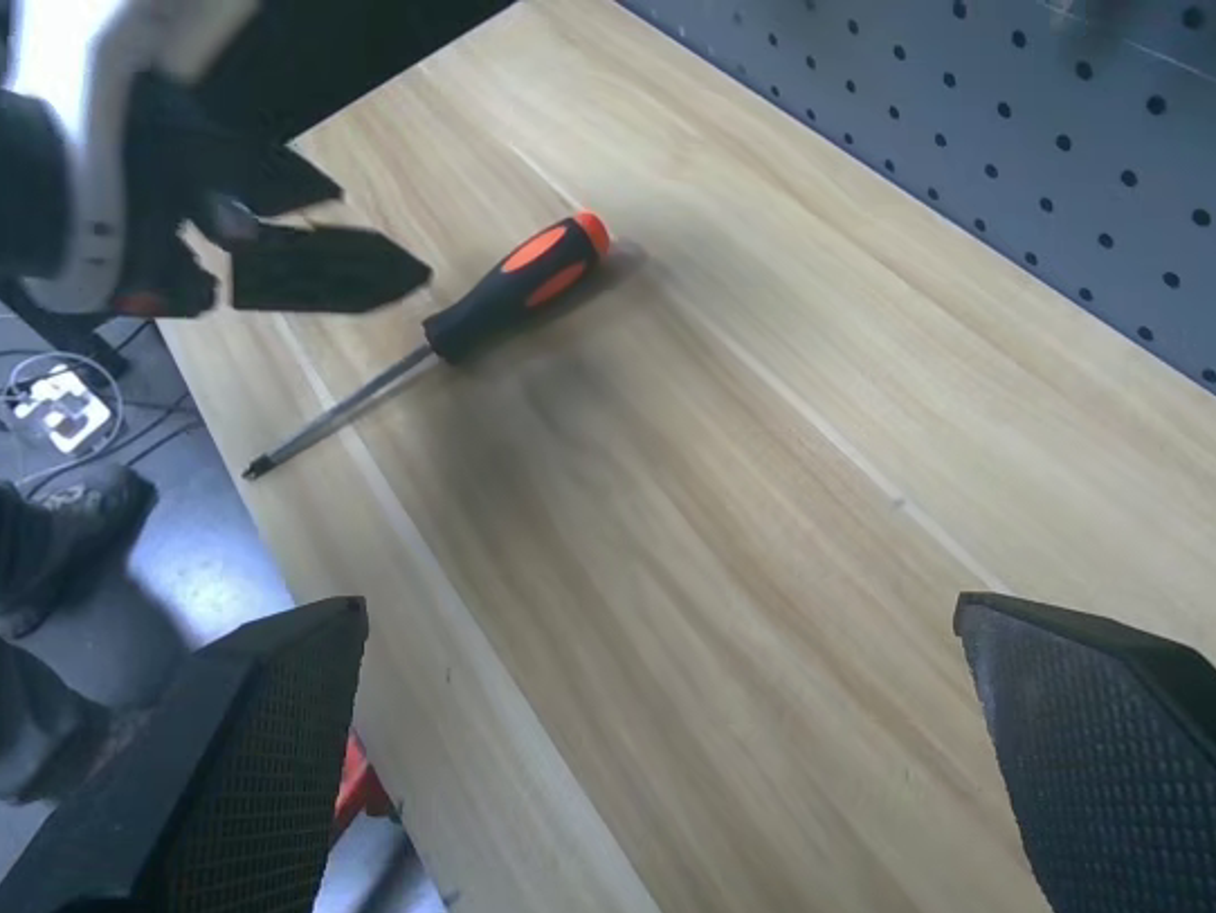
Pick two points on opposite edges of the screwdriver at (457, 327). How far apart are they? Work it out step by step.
Real size: about 19.0 cm
Edges: (243, 474), (605, 227)
Size in pixels = sqrt((605 - 243)^2 + (474 - 227)^2) = 438 px
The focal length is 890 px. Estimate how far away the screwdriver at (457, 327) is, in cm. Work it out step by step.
Depth = focal length * real size / size in pixels = 890 * 19.0 / 438 = 38.6 cm
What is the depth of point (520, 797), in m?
0.292
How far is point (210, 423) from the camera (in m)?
0.405
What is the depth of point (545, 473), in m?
0.353
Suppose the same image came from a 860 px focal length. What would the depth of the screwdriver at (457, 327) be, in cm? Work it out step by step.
Depth = focal length * real size / size in pixels = 860 * 19.0 / 438 = 37.3 cm
